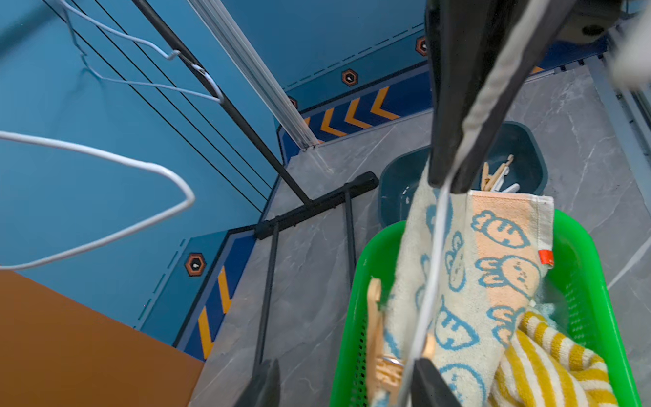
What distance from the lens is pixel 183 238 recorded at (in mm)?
660

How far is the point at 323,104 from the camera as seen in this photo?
35.40 inches

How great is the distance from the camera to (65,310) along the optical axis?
0.499 m

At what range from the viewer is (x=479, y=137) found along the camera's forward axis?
0.098 meters

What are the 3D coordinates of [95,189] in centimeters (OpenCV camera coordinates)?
(-36.3, -2.3, 55.1)

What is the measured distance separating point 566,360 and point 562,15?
0.295 m

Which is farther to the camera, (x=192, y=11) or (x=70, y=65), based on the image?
(x=192, y=11)

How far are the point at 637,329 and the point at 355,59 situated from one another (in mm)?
683

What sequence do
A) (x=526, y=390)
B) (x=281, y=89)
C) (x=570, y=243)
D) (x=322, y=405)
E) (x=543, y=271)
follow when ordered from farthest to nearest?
(x=281, y=89) > (x=322, y=405) > (x=570, y=243) > (x=543, y=271) > (x=526, y=390)

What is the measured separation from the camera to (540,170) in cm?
41.9

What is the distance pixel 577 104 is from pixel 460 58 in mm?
587

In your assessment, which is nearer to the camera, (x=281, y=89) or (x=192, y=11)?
(x=192, y=11)

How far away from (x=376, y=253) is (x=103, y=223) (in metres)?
0.436

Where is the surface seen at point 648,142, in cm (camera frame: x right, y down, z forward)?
(45.6, -8.0, 42.8)

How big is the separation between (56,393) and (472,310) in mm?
547

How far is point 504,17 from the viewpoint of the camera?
89 mm

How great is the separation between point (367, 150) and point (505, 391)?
0.588 metres

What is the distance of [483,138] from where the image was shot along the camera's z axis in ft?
0.322

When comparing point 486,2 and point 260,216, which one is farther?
point 260,216

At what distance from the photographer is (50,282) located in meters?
0.490

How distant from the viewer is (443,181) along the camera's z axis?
0.359 feet

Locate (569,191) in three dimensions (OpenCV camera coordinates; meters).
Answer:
(0.350, -0.017, 0.445)

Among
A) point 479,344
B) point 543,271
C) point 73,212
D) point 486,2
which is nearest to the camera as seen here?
point 486,2
